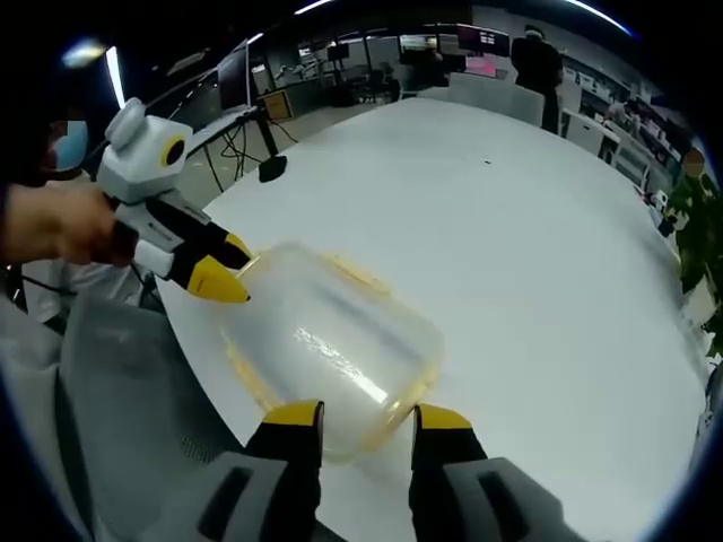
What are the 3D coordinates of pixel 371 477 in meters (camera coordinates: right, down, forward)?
(0.007, 0.154, 0.149)

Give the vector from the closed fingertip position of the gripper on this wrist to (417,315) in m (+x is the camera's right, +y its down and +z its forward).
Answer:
(0.041, -0.028, 0.096)

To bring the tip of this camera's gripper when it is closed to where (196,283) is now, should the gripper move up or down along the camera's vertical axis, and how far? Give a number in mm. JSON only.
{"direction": "up", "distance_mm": 58}

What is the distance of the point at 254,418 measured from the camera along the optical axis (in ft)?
0.615

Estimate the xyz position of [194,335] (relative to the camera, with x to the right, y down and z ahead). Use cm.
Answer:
(-22.0, 6.4, 25.2)

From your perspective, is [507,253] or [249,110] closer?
[507,253]

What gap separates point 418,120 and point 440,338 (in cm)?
67.7

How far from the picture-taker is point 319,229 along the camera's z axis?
323mm

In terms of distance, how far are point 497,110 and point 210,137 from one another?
1046 millimetres

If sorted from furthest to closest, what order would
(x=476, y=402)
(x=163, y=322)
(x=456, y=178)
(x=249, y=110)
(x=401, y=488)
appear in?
(x=249, y=110) > (x=456, y=178) > (x=163, y=322) > (x=476, y=402) > (x=401, y=488)

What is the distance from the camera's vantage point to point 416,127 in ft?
1.773

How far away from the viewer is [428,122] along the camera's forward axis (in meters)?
0.560

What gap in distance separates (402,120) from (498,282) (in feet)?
2.046

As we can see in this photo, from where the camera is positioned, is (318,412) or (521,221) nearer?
(318,412)

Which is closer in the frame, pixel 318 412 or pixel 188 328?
pixel 318 412

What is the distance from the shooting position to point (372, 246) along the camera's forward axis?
28.9 centimetres

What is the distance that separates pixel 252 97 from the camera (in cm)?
45.7

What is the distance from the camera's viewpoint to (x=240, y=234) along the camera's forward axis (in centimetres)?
35.6

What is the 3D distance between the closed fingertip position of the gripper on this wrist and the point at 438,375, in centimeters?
8.5

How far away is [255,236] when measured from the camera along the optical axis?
343 millimetres

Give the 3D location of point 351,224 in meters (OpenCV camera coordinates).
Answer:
(-0.015, -0.087, 0.320)

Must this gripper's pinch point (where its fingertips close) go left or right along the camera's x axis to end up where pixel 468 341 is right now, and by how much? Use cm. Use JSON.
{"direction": "right", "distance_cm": 8.7}

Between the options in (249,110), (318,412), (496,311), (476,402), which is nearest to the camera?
(318,412)

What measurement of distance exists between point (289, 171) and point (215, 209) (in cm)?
18.9

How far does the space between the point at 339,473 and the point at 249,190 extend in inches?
20.73

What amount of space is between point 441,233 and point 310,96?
4.880m

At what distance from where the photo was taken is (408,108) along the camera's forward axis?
68.4 cm
